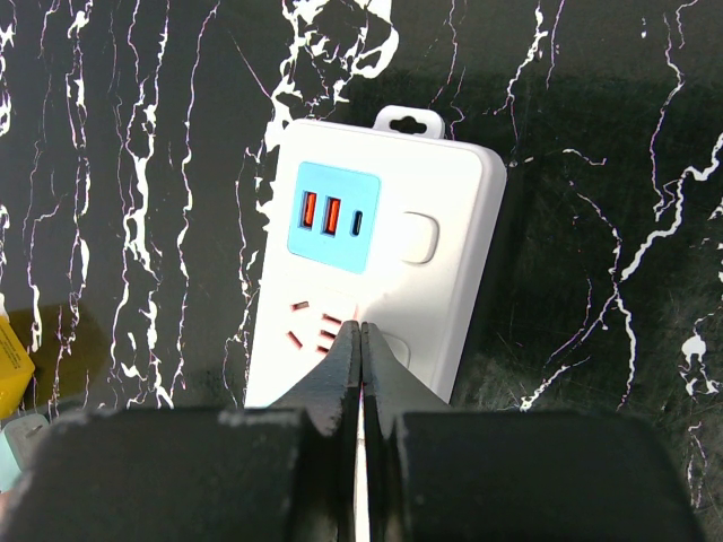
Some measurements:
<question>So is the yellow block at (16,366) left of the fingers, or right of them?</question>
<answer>left</answer>
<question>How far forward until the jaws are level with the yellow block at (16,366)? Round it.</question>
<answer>8 cm</answer>
